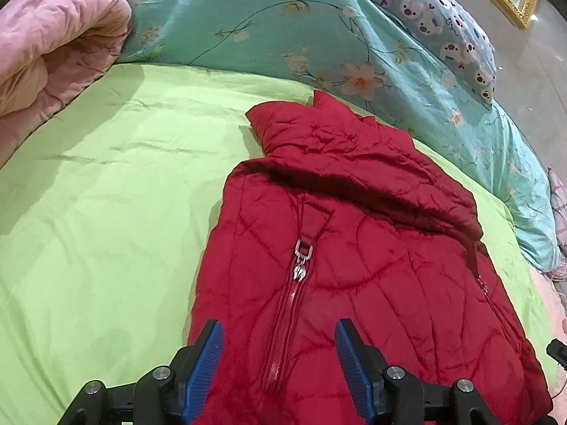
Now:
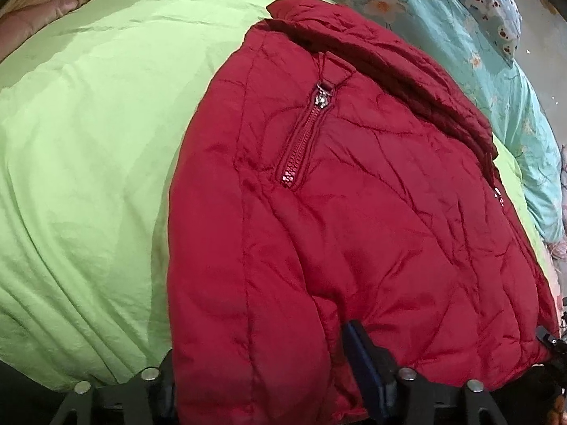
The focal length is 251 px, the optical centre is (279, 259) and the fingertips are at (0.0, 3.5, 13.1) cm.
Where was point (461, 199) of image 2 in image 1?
[435, 323]
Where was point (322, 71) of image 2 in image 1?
[300, 224]
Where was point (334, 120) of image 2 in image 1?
[311, 294]
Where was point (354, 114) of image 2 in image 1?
[331, 275]
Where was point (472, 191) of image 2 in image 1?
[449, 305]
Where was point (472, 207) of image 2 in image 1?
[447, 327]
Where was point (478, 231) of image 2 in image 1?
[451, 351]
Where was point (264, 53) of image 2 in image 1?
[242, 224]
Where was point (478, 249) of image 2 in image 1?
[448, 369]
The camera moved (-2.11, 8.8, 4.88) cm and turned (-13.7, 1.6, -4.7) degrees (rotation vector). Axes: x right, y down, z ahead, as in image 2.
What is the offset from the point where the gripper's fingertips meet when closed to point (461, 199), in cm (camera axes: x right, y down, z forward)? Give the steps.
Match in image 1: (435, 323)
Lens distortion: too large to triangulate
Depth ≈ 20.0 cm
Right of the camera ≈ 18.5 cm
Down from the camera ≈ -6.1 cm
From the fingertips = (right, down, depth) − fingertips = (18.5, -6.1, 20.0) − (0.0, 3.5, 13.1) = (18.5, -9.6, 6.9) cm
Between the fingers? no
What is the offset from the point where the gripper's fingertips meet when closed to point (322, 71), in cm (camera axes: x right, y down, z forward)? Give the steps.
Match in image 1: (300, 224)
Lens distortion: too large to triangulate
Depth ≈ 18.6 cm
Right of the camera ≈ 4.1 cm
Down from the camera ≈ -17.9 cm
From the fingertips = (right, down, depth) − fingertips = (4.1, -17.9, 18.6) − (0.0, 3.5, 13.1) = (4.1, -21.4, 5.5) cm
Between the fingers? no
